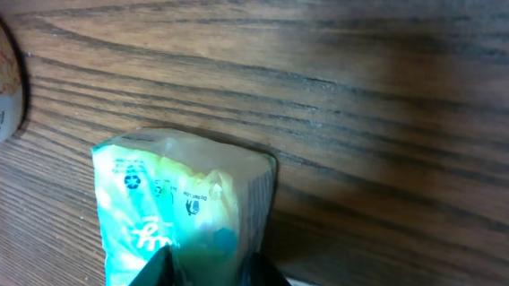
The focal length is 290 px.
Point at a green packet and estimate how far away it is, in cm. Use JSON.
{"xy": [185, 185], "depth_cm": 8.2}
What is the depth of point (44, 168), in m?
0.140
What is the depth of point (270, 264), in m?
0.081
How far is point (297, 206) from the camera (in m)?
0.088
